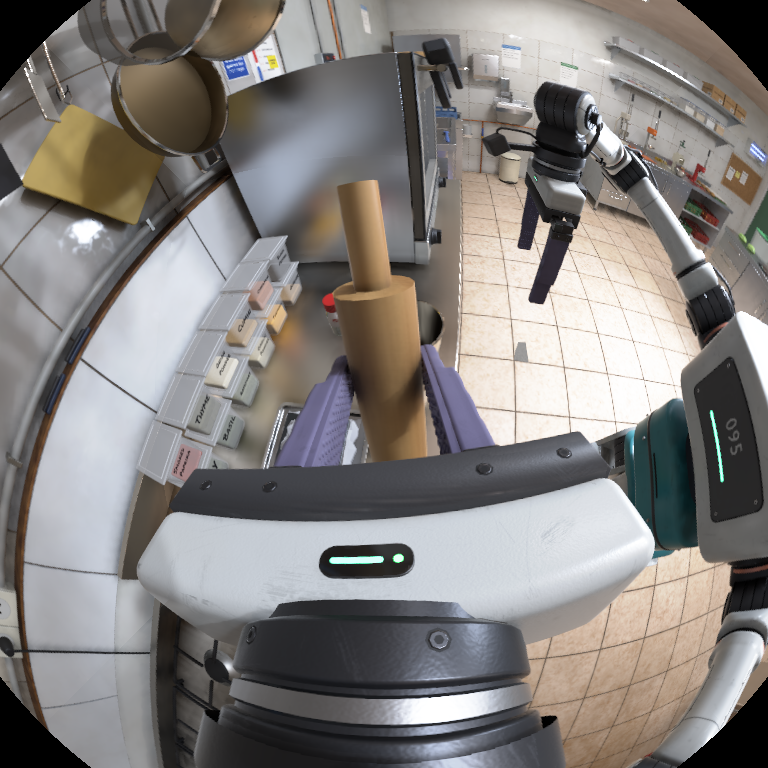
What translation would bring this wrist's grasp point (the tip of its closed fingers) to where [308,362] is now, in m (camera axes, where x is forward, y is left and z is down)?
(0.452, 0.177, -0.037)

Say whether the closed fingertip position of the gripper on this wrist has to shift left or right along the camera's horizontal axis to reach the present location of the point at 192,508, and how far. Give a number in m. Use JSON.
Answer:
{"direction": "left", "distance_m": 0.058}

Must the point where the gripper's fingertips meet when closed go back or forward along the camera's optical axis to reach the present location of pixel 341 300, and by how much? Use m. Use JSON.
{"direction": "back", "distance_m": 0.060}

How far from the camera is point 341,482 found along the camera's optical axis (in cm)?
7.3

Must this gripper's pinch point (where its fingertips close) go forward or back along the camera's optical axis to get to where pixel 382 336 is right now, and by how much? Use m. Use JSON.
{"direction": "back", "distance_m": 0.054}

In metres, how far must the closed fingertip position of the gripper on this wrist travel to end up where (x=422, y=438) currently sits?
0.061

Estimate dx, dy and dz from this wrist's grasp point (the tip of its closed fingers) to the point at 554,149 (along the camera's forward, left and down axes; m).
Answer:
(0.005, -0.191, -0.253)

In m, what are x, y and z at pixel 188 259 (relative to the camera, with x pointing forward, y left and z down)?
(0.546, 0.471, -0.300)

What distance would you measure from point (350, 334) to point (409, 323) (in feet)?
0.109

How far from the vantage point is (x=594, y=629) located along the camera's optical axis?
2.655ft

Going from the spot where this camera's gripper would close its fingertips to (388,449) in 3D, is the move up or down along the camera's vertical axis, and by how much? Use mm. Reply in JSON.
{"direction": "down", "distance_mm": 60}

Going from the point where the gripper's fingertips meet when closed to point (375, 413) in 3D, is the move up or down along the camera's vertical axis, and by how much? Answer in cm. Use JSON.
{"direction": "down", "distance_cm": 3.2}

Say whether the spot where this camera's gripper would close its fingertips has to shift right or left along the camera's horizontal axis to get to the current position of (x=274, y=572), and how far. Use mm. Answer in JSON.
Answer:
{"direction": "left", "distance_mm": 24}

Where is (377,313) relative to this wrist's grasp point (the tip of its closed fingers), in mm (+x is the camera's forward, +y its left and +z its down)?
(-62, 5, -23)

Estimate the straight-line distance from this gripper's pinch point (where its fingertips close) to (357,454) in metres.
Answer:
0.366

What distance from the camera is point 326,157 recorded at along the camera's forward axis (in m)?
0.510

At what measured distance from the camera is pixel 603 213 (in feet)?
7.875

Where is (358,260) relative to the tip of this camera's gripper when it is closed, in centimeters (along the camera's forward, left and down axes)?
(-6.5, 1.5, -5.2)

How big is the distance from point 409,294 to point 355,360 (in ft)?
0.161

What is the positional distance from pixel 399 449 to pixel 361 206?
6.23 inches
